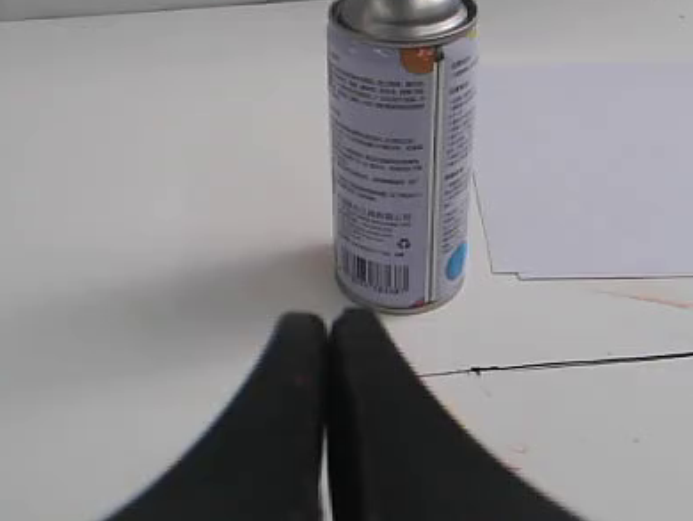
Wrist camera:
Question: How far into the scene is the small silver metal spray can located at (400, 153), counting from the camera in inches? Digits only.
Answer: 13.2

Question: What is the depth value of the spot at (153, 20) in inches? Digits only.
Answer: 25.5

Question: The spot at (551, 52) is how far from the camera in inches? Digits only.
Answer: 23.1

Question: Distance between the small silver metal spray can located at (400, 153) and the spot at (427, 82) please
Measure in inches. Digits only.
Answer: 1.2

